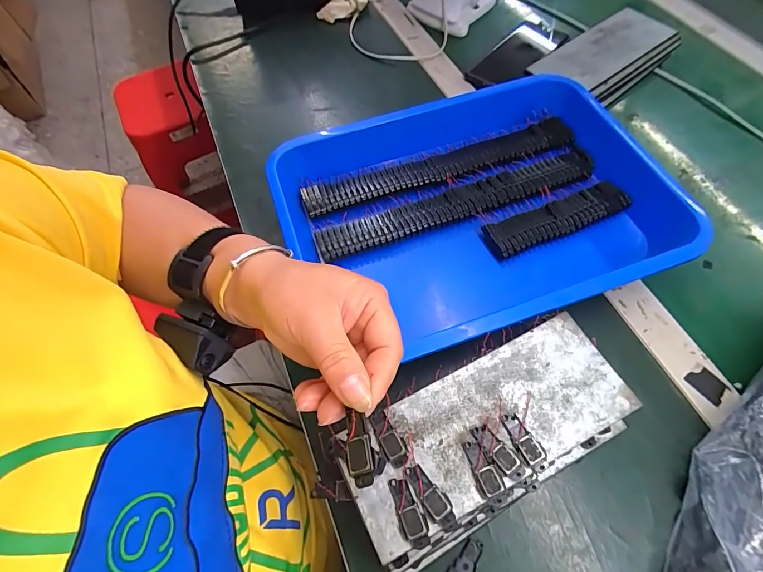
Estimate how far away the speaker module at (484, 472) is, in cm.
24.3
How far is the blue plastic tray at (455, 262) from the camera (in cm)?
38.1
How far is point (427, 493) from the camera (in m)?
0.235
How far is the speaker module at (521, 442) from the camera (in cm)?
25.1
